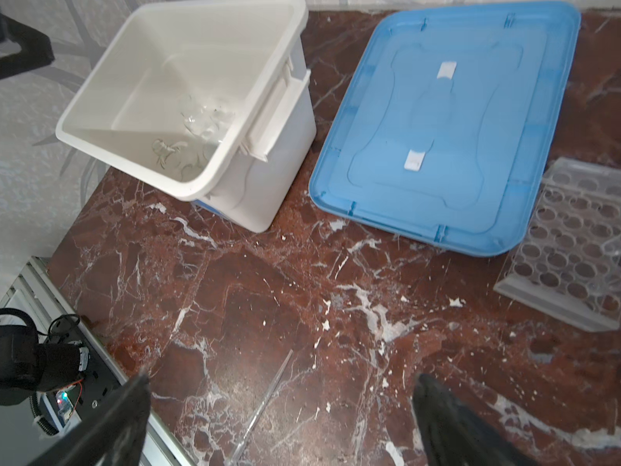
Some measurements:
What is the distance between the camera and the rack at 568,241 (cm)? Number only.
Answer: 27.3
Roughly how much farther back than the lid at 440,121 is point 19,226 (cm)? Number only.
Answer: 12.4
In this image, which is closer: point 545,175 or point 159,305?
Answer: point 545,175
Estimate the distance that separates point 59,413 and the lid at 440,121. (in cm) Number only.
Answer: 70.7
